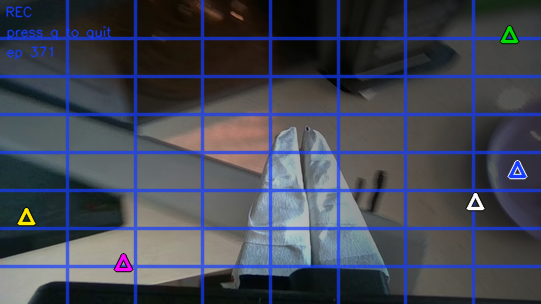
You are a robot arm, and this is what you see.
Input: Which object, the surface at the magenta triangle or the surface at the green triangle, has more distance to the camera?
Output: The surface at the magenta triangle.
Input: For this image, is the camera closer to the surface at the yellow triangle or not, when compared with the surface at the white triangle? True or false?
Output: False.
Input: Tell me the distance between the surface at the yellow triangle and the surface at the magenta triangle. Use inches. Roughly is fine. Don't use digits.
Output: Eight inches.
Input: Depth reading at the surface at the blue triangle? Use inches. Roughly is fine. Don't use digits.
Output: Fourteen inches.
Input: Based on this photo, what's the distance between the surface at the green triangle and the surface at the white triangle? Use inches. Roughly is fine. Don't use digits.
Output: Ten inches.
